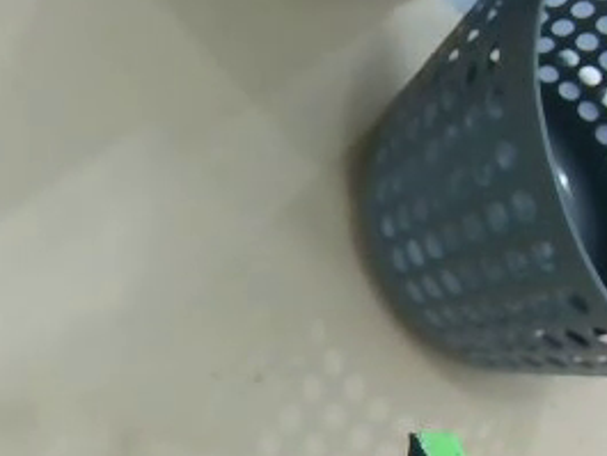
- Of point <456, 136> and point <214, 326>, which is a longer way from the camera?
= point <214, 326>
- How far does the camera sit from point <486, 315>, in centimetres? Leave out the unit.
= 41.7
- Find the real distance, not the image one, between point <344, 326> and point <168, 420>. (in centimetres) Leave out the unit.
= 12.0
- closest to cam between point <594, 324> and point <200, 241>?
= point <594, 324>
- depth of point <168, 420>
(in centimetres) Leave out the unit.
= 43.1
